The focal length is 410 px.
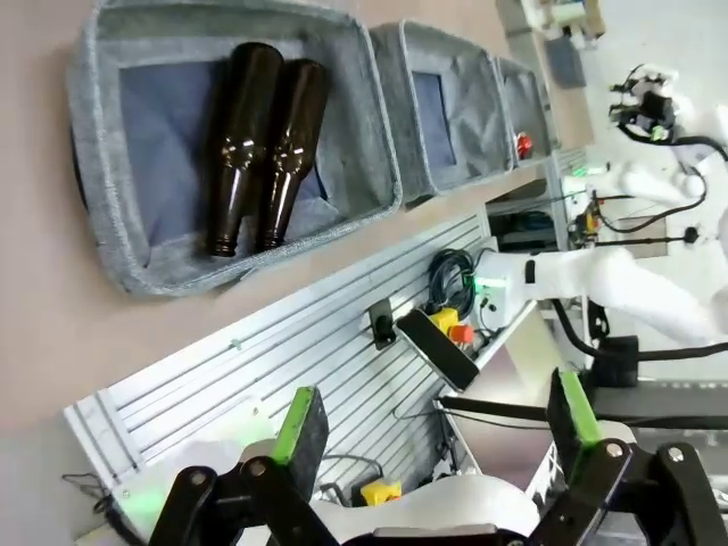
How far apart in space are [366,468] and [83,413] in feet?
1.671

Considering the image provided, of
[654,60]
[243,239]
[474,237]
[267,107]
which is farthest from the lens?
[654,60]

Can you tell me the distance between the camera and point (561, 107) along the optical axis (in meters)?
1.715

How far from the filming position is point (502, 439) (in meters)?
0.931

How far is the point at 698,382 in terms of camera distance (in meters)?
2.973

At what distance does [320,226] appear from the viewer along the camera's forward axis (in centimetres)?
43.6

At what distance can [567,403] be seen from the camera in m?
0.112

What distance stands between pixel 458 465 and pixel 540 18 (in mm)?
1988

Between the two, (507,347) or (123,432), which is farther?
(507,347)

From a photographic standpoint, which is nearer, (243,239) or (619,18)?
(243,239)

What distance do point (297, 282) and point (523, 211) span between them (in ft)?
5.863

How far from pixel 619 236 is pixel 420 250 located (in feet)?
6.972

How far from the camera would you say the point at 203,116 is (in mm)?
334

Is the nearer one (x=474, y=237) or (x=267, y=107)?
(x=267, y=107)

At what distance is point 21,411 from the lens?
0.714 ft

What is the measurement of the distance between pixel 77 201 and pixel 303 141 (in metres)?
0.205

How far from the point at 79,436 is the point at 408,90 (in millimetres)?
538

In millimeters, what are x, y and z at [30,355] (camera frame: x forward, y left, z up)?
(228, 246, -56)

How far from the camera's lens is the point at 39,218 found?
23.6cm

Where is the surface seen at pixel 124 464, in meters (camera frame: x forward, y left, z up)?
(0.397, 0.285, -0.220)

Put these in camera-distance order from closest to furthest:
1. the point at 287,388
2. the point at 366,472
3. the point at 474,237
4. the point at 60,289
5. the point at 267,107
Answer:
the point at 60,289 < the point at 267,107 < the point at 287,388 < the point at 366,472 < the point at 474,237

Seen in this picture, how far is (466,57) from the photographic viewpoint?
614 millimetres

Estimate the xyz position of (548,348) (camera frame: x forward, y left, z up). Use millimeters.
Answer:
(1213, -587, -221)
